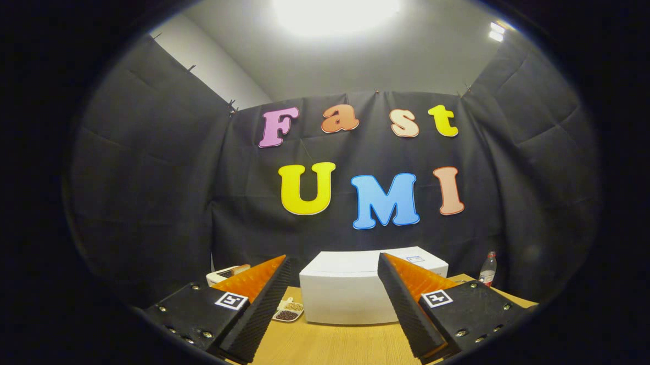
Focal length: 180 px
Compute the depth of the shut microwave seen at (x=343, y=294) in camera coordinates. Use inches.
14.6 in.
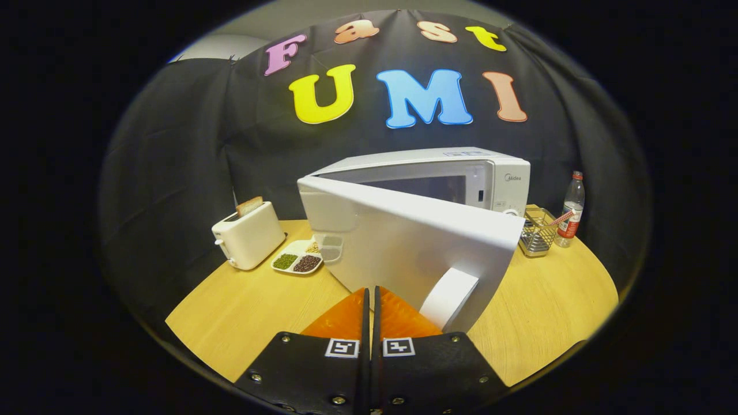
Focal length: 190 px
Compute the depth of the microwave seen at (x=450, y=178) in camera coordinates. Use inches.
11.1 in.
